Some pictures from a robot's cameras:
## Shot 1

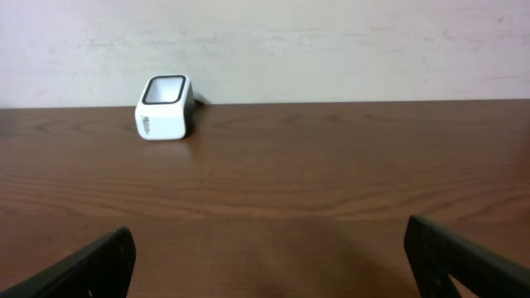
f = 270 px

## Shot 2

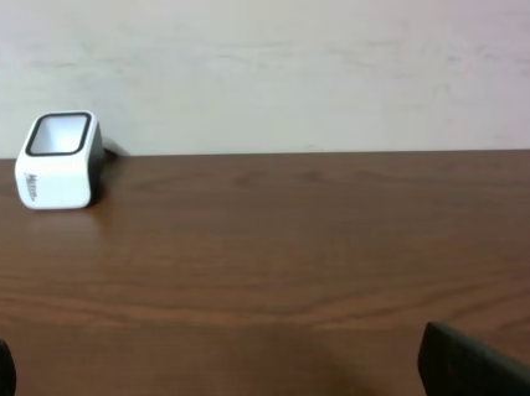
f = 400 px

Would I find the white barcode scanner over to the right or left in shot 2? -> Left
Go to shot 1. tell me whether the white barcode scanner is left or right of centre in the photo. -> Left
